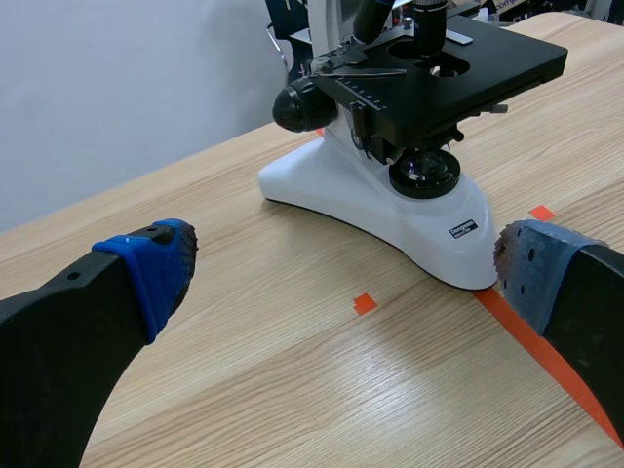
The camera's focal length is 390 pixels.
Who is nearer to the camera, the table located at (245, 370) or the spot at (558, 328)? spot at (558, 328)
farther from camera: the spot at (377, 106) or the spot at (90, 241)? spot at (90, 241)
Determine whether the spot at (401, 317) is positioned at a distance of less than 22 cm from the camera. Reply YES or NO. NO
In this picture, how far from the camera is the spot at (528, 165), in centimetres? 45.3
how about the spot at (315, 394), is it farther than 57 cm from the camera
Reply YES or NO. NO
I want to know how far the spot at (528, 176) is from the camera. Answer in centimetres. 43.9
